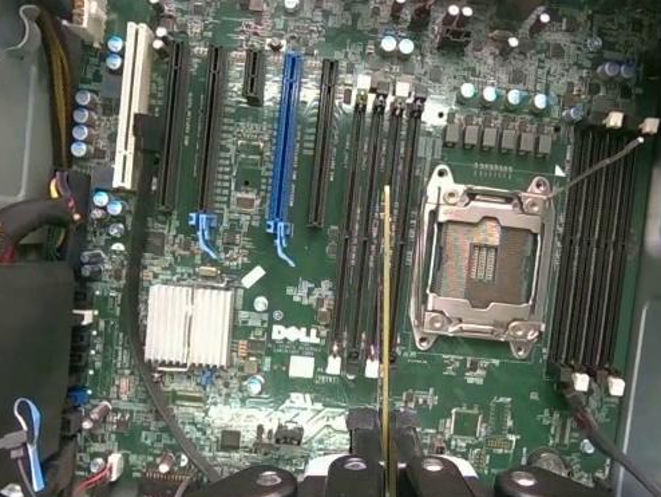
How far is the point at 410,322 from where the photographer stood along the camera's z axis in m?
0.295

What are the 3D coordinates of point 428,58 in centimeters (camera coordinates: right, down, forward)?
(5.5, -10.6, 29.3)

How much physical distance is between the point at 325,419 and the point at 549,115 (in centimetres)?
21.3

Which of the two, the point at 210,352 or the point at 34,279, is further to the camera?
the point at 210,352

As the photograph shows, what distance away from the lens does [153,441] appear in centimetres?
29.8

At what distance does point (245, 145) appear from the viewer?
0.294m

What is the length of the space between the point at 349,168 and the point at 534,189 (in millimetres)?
105

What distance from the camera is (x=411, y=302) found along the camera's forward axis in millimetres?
294

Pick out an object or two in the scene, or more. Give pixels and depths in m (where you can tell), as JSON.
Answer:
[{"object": "motherboard", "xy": [250, 243], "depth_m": 0.295}, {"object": "heatsink", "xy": [190, 326], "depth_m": 0.291}, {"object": "empty CPU socket", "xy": [486, 257], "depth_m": 0.292}, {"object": "ram", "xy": [388, 323]}]

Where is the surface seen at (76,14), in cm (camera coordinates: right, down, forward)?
(-12.5, -11.6, 26.8)

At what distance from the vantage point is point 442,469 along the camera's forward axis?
0.362 ft

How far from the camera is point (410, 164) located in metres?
0.292

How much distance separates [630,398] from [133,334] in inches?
11.12

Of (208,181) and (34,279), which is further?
(208,181)

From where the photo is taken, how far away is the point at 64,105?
11.18 inches

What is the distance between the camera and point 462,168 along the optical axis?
0.293m

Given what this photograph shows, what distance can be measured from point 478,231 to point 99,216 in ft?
0.676

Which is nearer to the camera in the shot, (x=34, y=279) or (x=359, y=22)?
(x=34, y=279)
